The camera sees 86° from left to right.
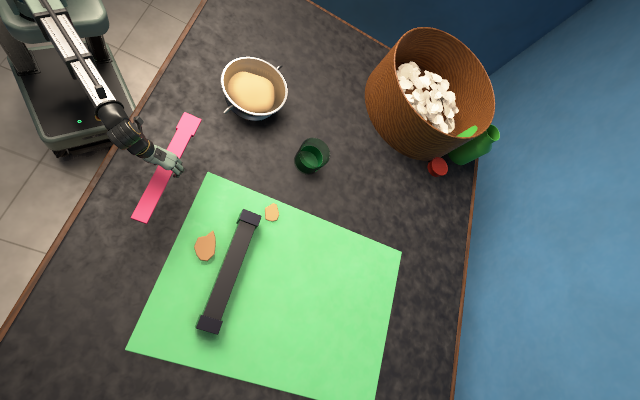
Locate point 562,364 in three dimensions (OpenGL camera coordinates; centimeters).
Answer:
(117.9, -80.0, -165.7)

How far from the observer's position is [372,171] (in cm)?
185.4

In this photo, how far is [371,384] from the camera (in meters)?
1.514

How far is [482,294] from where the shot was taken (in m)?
2.261

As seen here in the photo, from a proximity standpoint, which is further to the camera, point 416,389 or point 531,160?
point 531,160

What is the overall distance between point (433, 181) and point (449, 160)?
0.212 m

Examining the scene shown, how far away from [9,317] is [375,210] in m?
1.523

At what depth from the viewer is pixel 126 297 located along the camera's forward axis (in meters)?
1.266

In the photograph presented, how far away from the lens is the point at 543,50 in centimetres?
264.5

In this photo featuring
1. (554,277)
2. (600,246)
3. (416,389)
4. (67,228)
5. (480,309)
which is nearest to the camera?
(67,228)

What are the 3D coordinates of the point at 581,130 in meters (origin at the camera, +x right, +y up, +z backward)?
(1.585, 0.421, -2.066)

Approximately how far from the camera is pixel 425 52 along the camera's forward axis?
6.876ft

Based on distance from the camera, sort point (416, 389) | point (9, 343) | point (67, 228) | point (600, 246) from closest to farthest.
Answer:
point (9, 343), point (67, 228), point (416, 389), point (600, 246)

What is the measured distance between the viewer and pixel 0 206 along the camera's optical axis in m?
1.802

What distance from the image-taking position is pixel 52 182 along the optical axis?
1.921 meters

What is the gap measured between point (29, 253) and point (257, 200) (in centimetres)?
129.8

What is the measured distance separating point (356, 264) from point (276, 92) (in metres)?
0.939

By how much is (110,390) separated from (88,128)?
1335mm

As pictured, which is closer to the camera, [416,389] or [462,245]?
[416,389]

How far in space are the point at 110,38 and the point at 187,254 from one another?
70.76 inches

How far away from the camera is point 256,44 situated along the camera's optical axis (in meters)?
1.799

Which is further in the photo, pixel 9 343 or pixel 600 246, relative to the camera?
pixel 600 246

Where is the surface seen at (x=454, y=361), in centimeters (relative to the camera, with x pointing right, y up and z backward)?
(69.1, -83.0, -175.0)
